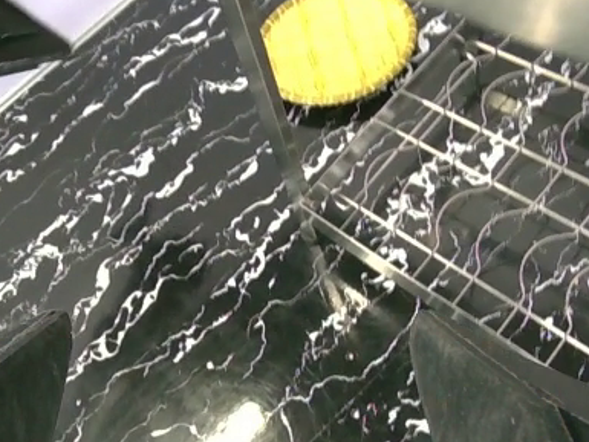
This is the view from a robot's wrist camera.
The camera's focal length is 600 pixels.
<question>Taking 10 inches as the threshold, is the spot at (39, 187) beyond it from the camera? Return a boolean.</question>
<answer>True</answer>
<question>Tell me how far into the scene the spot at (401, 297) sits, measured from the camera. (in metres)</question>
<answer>Approximately 0.533 metres.</answer>
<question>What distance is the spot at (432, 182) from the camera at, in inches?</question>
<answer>Approximately 22.9 inches.</answer>
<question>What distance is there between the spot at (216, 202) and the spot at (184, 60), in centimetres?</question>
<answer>Approximately 22.0 centimetres.</answer>
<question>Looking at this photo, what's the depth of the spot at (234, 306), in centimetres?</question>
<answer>Approximately 56.0 centimetres.</answer>
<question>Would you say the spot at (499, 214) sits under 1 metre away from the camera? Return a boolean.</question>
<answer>True</answer>
